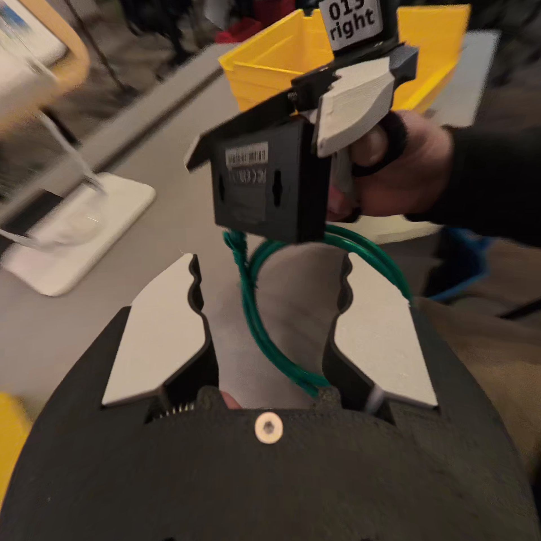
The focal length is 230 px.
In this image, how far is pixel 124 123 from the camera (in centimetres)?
55.5

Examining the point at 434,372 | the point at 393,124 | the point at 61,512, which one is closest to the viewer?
the point at 61,512

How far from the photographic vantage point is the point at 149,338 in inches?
2.90

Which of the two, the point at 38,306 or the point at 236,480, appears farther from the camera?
the point at 38,306

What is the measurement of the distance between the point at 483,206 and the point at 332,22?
0.184 meters

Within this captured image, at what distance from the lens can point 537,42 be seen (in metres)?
1.516

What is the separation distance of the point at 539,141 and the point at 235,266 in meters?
0.285

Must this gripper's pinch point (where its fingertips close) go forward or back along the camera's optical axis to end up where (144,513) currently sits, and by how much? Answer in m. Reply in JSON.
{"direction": "back", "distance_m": 0.104}

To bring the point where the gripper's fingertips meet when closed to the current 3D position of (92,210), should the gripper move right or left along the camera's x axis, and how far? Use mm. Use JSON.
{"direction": "left", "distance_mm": 302}

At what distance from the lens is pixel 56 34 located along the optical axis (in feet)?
0.872

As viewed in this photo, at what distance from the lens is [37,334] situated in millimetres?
292

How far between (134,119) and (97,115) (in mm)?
2814

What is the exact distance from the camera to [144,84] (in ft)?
8.832

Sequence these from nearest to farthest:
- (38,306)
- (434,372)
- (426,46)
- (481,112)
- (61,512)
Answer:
(61,512) < (434,372) < (38,306) < (426,46) < (481,112)

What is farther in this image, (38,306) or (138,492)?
(38,306)

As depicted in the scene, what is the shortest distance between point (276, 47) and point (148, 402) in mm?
572

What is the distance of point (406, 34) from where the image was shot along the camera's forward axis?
1.141 feet

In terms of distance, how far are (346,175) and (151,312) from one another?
0.128 meters

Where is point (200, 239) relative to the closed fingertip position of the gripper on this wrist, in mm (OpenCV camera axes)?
(-99, -33, 176)

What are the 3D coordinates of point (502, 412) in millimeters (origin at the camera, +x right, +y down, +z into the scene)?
(184, 113, 180)

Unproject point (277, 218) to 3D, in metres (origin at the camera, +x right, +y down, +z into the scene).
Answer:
(0.004, -0.026, 0.113)

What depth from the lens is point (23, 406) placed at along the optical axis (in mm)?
247

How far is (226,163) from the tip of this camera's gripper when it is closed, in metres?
0.061

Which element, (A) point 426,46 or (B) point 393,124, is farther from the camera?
(A) point 426,46

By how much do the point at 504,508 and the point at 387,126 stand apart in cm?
14.6

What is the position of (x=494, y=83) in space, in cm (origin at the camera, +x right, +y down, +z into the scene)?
(148.7, -123.8, 150.5)

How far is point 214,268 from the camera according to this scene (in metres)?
0.289
